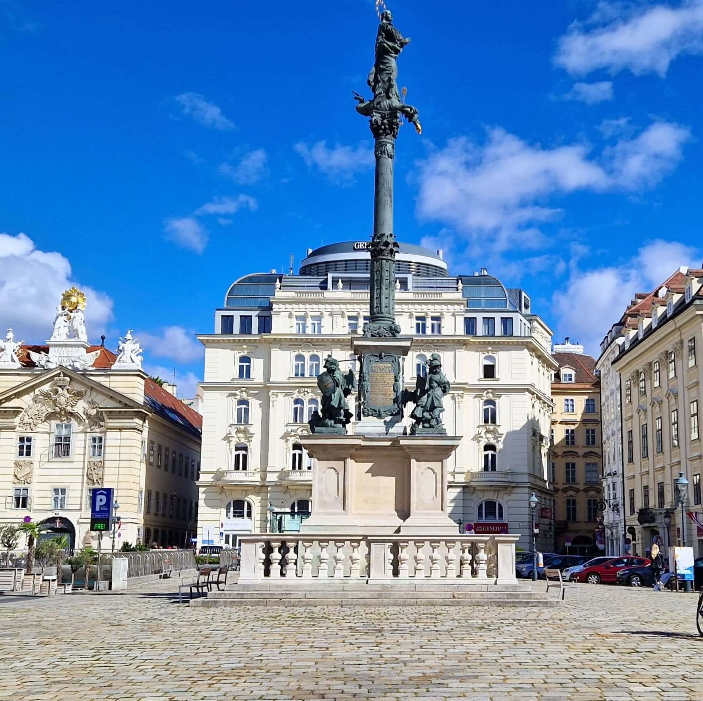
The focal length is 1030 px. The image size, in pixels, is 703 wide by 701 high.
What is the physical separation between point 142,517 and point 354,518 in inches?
1805

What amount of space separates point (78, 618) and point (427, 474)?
27.7 ft

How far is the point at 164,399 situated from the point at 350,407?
19842 millimetres

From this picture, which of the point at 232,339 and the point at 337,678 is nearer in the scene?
the point at 337,678

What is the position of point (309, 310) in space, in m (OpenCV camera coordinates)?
(-2.79, -2.63, 67.98)

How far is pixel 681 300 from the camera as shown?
174ft

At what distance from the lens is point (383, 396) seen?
83.3 feet

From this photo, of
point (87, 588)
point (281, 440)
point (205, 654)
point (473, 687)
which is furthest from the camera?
point (281, 440)

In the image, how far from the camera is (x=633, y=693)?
33.1ft

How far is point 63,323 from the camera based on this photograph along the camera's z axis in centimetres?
7179

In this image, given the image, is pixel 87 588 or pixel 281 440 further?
pixel 281 440

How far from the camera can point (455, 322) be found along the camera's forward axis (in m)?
68.3

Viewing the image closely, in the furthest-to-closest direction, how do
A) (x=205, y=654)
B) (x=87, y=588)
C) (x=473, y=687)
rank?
(x=87, y=588) → (x=205, y=654) → (x=473, y=687)

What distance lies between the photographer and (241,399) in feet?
221

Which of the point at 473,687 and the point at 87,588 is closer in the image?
the point at 473,687

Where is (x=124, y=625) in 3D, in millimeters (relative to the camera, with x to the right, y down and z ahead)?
(-3904, 4733, 17968)

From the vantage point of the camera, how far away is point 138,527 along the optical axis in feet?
218

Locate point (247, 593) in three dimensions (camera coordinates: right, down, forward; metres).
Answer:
(-2.14, 5.03, 21.52)

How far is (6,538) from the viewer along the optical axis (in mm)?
59342

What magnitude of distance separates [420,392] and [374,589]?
18.6 feet

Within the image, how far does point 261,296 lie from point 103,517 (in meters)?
40.8

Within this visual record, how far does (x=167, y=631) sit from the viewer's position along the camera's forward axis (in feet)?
54.4

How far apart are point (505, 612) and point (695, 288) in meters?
35.0
